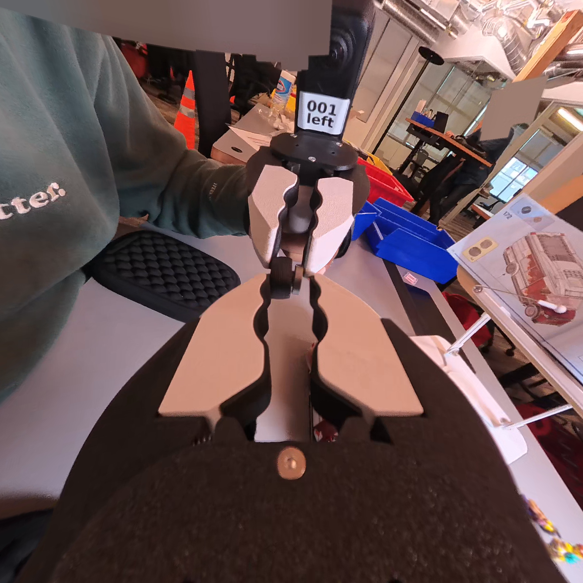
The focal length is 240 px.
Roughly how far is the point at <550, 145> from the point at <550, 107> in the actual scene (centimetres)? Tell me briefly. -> ~83.6 cm
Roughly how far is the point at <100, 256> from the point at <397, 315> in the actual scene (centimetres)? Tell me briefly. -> ~53.6 cm
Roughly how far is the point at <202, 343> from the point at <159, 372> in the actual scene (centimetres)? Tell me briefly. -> ~1.5 cm
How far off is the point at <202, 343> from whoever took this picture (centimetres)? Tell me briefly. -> 8.3 cm or so.
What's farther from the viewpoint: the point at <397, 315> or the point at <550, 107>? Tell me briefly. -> The point at <550, 107> is farther.
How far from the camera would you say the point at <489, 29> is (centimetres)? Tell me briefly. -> I'd say 363.8 cm.
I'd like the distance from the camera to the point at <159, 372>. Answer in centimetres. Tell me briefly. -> Somewhere near 7.2 cm.
